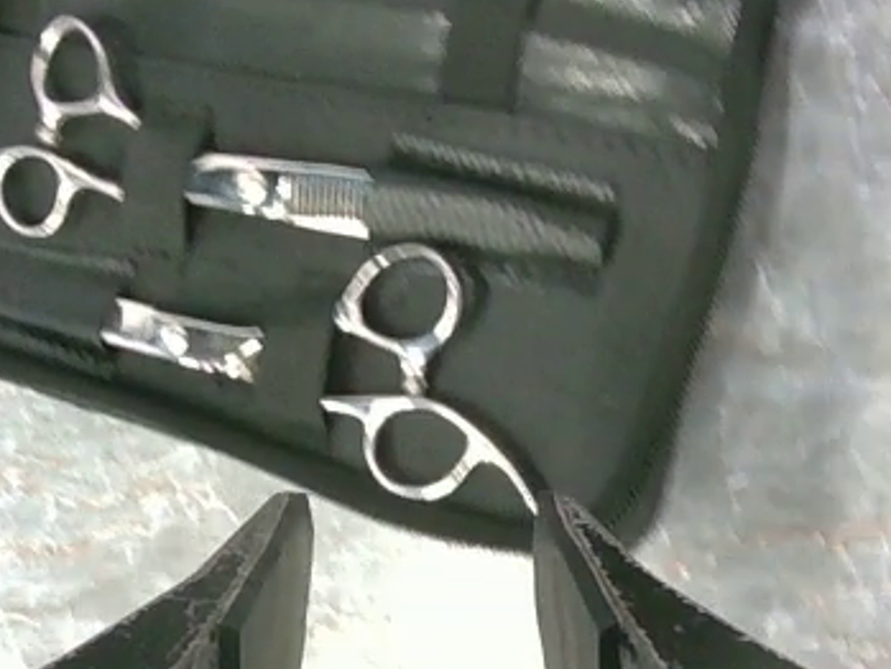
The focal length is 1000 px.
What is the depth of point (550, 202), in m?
0.215
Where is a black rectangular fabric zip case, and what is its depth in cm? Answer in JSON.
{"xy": [422, 14], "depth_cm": 22.8}
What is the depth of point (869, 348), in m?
0.196
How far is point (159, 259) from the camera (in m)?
0.252
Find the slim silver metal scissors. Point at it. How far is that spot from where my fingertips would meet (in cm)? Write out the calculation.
Where the fingertips would meet: at (423, 520), depth ≈ 14.9 cm
Slim silver metal scissors: at (376, 409), depth ≈ 22.6 cm
Ahead = object depth - fingertip depth = 22.6 - 14.9 = 7.7 cm
Right of the fingertips ≈ -1.2 cm
Down from the fingertips ≈ -1.4 cm
Total distance = sqrt(ahead^2 + right^2 + down^2) = sqrt(7.7^2 + (-1.2)^2 + (-1.4)^2) = 7.9 cm
